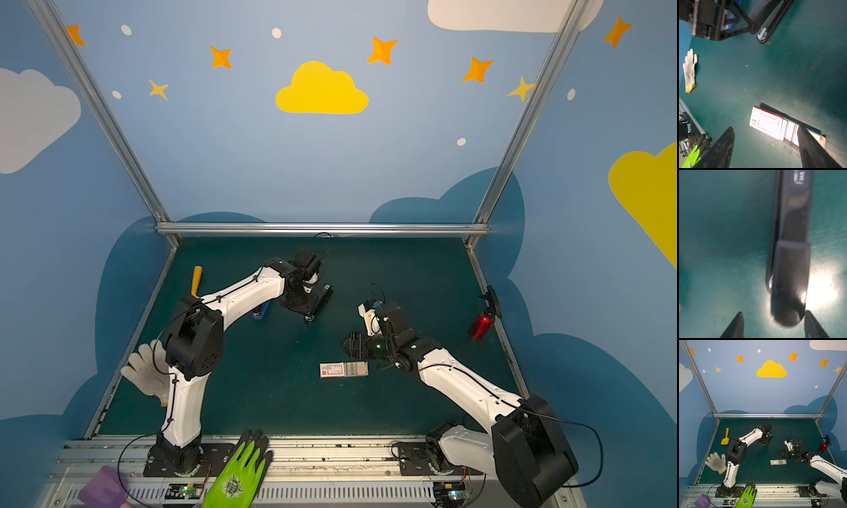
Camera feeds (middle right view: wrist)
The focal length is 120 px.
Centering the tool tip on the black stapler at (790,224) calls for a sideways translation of 1.4 centimetres right.
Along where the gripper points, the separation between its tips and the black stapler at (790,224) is 2.6 centimetres.
